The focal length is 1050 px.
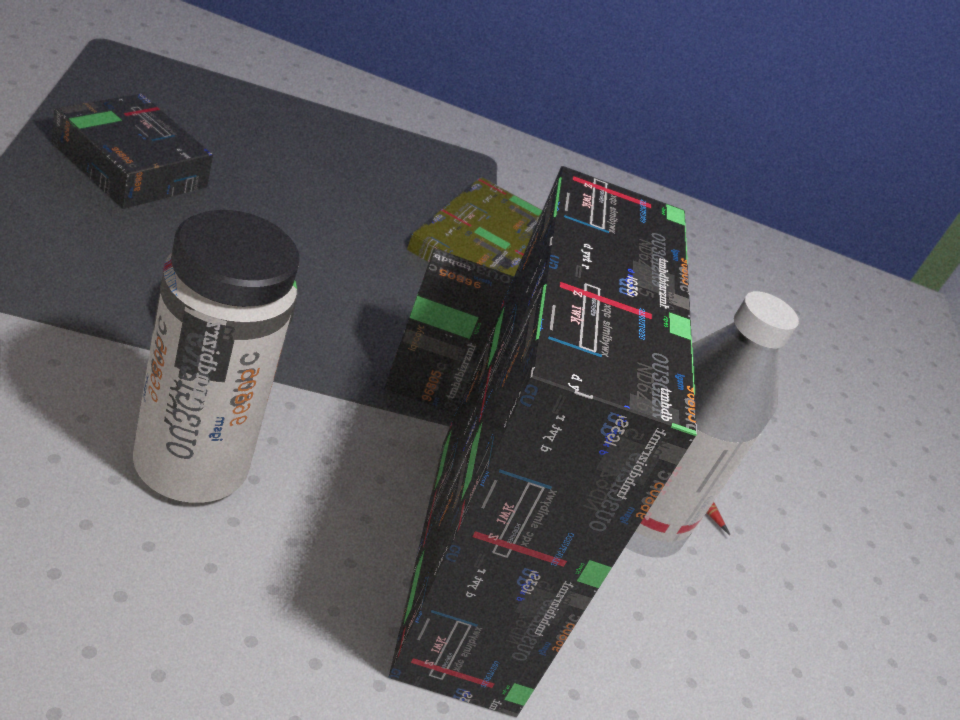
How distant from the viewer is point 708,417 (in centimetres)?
55.4

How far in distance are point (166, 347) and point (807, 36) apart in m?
0.761

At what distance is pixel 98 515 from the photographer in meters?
0.521

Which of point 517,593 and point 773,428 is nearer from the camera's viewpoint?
point 517,593

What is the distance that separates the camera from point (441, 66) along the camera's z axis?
42.78 inches

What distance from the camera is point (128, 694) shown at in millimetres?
457

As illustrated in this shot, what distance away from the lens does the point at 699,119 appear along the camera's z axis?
107.6 cm

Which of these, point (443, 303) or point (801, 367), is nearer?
point (443, 303)

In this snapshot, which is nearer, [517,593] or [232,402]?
[517,593]

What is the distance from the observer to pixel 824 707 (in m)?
0.578

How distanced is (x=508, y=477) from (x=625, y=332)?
0.245ft

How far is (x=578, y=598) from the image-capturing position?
452 mm

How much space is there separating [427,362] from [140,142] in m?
0.263

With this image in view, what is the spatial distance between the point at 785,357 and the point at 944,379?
0.530 ft

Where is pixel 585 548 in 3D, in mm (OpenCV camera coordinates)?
(43, 77, 433)

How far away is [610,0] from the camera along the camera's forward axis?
1.019 metres

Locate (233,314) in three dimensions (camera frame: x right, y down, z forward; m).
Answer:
(-0.108, -0.020, 0.463)
